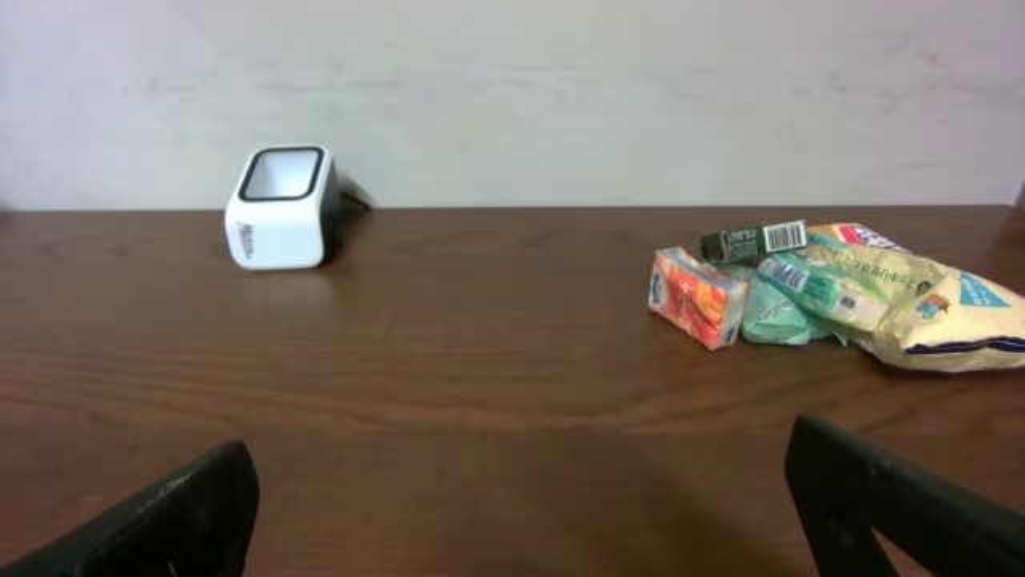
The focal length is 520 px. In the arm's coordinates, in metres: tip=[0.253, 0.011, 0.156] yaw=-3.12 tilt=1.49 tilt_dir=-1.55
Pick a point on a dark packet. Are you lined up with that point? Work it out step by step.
Dark packet: at (753, 241)
Going straight down, the gripper lands: below the picture
Gap right in the picture ≈ 0.183 m
Gap up in the picture ≈ 0.294 m
Picture right, in the arm's axes = (cos(yaw), sin(yaw)) = (cos(-3.12), sin(-3.12)) = (-1.000, -0.022)
Picture up, in the arm's axes = (-sin(yaw), cos(yaw)) = (0.022, -1.000)
Move = gap right × picture right + gap up × picture up = 0.183 × (-1.000, -0.022) + 0.294 × (0.022, -1.000) = (-0.177, -0.298) m
New position = tip + move = (0.253, 0.011) + (-0.177, -0.298) = (0.076, -0.287) m
Length of the move = √((-0.177)² + (-0.298)²) = 0.347 m
Lined up (within 0.02 m)? 0.347 ≥ 0.02, so no
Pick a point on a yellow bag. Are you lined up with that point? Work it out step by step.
Yellow bag: at (939, 313)
Going straight down, the gripper lands: below the picture
Gap right in the picture ≈ 0.255 m
Gap up in the picture ≈ 0.196 m
Picture right, in the arm's axes = (cos(yaw), sin(yaw)) = (cos(-3.12), sin(-3.12)) = (-1.000, -0.022)
Picture up, in the arm's axes = (-sin(yaw), cos(yaw)) = (0.022, -1.000)
Move = gap right × picture right + gap up × picture up = 0.255 × (-1.000, -0.022) + 0.196 × (0.022, -1.000) = (-0.251, -0.202) m
New position = tip + move = (0.253, 0.011) + (-0.251, -0.202) = (0.002, -0.191) m
Length of the move = √((-0.251)² + (-0.202)²) = 0.322 m
Lined up (within 0.02 m)? 0.322 ≥ 0.02, so no
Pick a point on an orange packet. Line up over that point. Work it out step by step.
Orange packet: at (699, 300)
Going straight down, the gripper lands: below the picture
Gap right in the picture ≈ 0.132 m
Gap up in the picture ≈ 0.250 m
Picture right, in the arm's axes = (cos(yaw), sin(yaw)) = (cos(-3.12), sin(-3.12)) = (-1.000, -0.022)
Picture up, in the arm's axes = (-sin(yaw), cos(yaw)) = (0.022, -1.000)
Move = gap right × picture right + gap up × picture up = 0.132 × (-1.000, -0.022) + 0.250 × (0.022, -1.000) = (-0.127, -0.253) m
New position = tip + move = (0.253, 0.011) + (-0.127, -0.253) = (0.126, -0.242) m
Length of the move = √((-0.127)² + (-0.253)²) = 0.283 m
Lined up before the move (within 0.02 m)? 0.283 ≥ 0.02, so no
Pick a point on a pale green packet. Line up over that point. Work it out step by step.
Pale green packet: at (803, 305)
Going straight down, the gripper lands: below the picture
Gap right in the picture ≈ 0.204 m
Gap up in the picture ≈ 0.245 m
Picture right, in the arm's axes = (cos(yaw), sin(yaw)) = (cos(-3.12), sin(-3.12)) = (-1.000, -0.022)
Picture up, in the arm's axes = (-sin(yaw), cos(yaw)) = (0.022, -1.000)
Move = gap right × picture right + gap up × picture up = 0.204 × (-1.000, -0.022) + 0.245 × (0.022, -1.000) = (-0.199, -0.249) m
New position = tip + move = (0.253, 0.011) + (-0.199, -0.249) = (0.054, -0.238) m
Length of the move = √((-0.199)² + (-0.249)²) = 0.319 m
Lined up before the move (within 0.02 m)? 0.319 ≥ 0.02, so no
